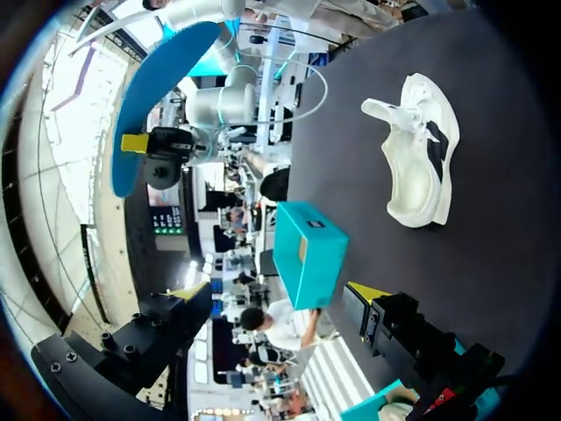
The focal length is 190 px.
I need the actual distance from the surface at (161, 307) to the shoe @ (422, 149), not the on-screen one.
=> 0.31 m
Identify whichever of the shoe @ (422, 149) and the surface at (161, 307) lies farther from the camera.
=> The shoe @ (422, 149)
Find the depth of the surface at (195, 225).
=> 6.01 m
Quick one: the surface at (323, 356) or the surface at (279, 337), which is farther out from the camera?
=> The surface at (323, 356)
